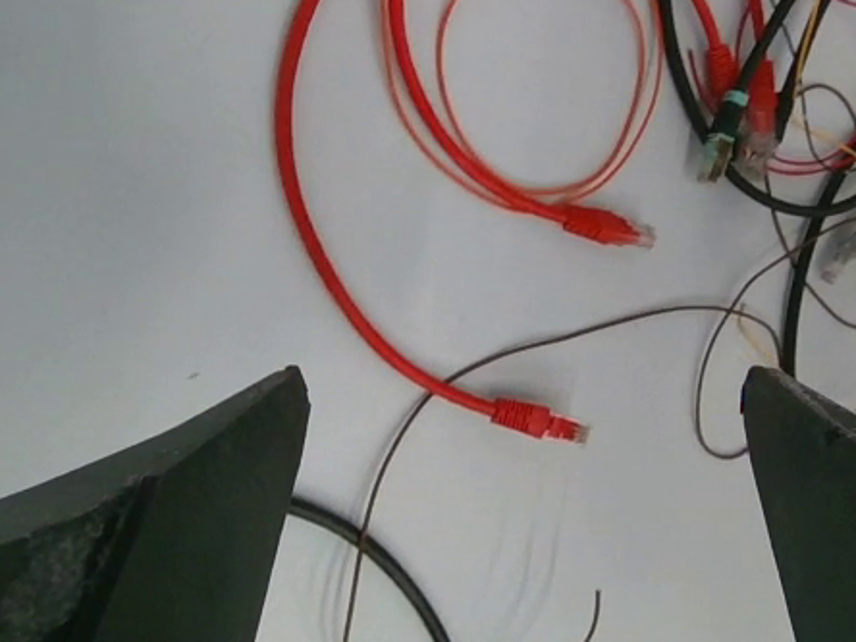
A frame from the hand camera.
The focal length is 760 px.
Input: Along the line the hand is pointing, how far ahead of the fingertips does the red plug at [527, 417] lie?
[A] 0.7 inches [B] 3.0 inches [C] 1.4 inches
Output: [B]
